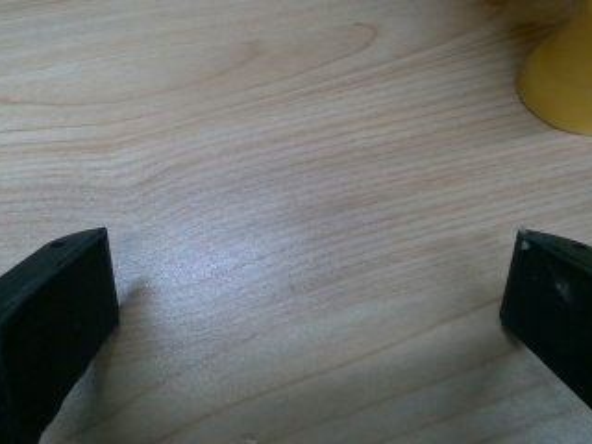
Pixel (x=561, y=126) has a depth from the camera of 12.6 cm.
Pixel (x=204, y=385) has a depth from the camera of 8.6 cm.
Pixel (x=555, y=123) has a depth from the camera of 12.6 cm.
